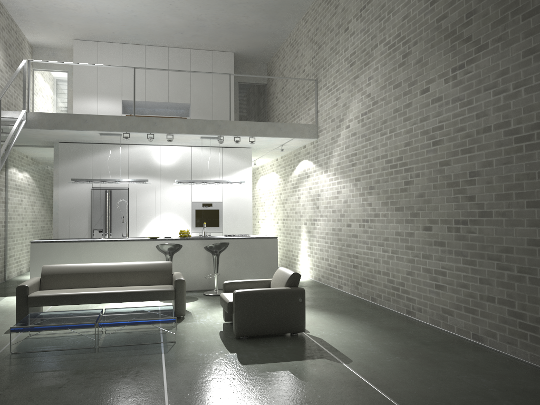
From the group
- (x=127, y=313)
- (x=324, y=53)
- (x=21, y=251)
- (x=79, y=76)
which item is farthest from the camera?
(x=79, y=76)

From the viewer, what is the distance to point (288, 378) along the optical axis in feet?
12.9

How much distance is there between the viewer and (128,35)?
11884mm

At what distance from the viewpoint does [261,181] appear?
14.9 metres

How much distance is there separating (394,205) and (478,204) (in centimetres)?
178

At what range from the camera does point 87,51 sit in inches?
479

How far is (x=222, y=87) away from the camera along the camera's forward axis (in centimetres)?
1301

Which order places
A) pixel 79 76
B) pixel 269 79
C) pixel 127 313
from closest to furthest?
pixel 127 313 → pixel 79 76 → pixel 269 79

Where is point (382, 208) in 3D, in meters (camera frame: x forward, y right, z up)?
(7.07, 1.69, -0.09)

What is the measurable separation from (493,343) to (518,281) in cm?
75

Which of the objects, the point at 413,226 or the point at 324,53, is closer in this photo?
the point at 413,226

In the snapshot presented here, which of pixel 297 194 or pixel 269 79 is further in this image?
pixel 269 79

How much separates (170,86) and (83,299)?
26.2 feet

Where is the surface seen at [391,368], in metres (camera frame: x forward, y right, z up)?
(4.19, 1.08, -1.49)

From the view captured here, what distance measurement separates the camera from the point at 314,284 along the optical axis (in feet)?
30.9

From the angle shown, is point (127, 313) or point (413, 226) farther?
point (413, 226)

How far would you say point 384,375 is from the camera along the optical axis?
4021 mm

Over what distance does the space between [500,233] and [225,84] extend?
32.0 feet

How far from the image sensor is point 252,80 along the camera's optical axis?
14.1m

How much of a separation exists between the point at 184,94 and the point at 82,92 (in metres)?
2.61

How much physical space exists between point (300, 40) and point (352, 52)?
316 cm

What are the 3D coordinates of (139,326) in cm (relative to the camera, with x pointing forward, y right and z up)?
(588, -164, -156)

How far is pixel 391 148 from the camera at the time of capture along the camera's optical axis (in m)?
6.80
